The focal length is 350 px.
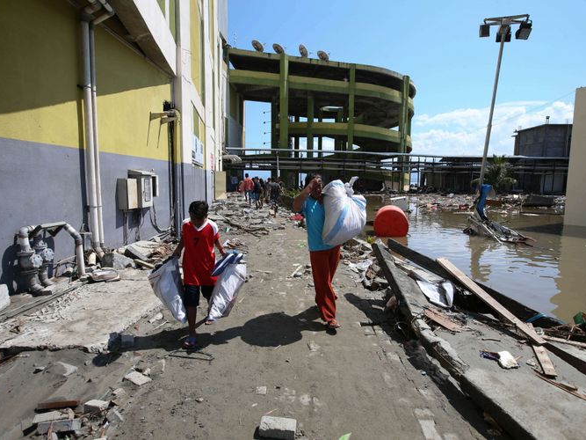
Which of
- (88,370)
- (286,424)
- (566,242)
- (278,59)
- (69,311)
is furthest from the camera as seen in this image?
(278,59)

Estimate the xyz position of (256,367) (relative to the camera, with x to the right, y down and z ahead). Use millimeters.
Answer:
(-327, 1340, 3170)

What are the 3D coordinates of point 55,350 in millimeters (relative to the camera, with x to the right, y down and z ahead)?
(-2140, 1178, 3146)

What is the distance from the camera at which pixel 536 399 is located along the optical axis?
2.67 meters

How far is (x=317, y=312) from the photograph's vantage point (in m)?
4.59

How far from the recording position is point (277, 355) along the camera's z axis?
134 inches

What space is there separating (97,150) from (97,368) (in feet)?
12.4

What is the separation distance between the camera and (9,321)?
3.53 meters

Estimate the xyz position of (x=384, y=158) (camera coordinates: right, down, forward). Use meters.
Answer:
(11.56, -7.71, 43.98)

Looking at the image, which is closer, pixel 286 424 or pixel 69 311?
pixel 286 424

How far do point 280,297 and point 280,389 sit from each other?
7.48 feet

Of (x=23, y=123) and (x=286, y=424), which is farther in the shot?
(x=23, y=123)

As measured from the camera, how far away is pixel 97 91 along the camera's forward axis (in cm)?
574

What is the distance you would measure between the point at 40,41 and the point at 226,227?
284 inches

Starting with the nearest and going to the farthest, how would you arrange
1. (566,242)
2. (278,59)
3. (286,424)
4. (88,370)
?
(286,424), (88,370), (566,242), (278,59)

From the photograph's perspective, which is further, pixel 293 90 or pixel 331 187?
pixel 293 90

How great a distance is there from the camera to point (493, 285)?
24.0 ft

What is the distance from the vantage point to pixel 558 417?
2452 millimetres

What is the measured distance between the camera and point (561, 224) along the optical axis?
16637 mm

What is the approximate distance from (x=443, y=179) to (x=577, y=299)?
3916 cm

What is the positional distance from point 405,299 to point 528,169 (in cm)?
4051

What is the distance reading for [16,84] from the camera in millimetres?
4087

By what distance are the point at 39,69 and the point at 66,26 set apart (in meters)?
1.00
